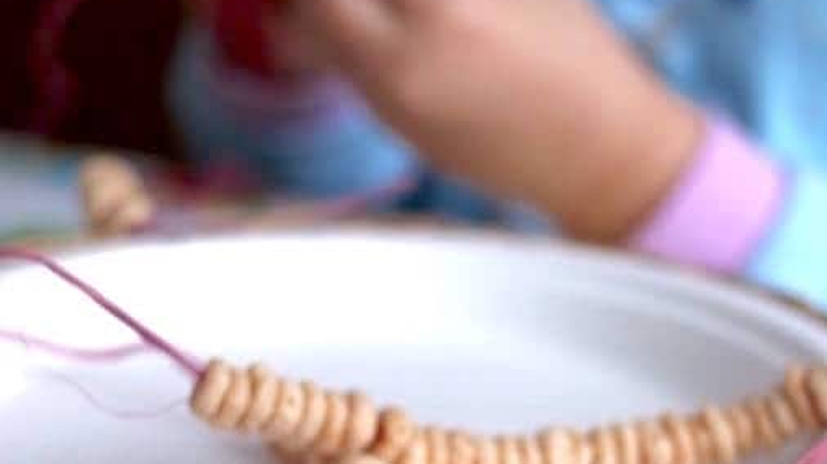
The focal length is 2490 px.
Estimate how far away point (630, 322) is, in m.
0.600
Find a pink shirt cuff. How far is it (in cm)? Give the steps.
Position in the image: (716, 205)
Endpoints: (667, 258), (764, 152)
Size in pixels = sqrt((764 - 667)**2 + (258 - 152)**2) = 144 px
Real size ~ 4.2 cm
Distance from the camera = focal length * real size / size in pixels = 2490 * 4.2 / 144 = 72.6 cm
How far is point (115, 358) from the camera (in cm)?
55.8
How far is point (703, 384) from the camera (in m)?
0.586
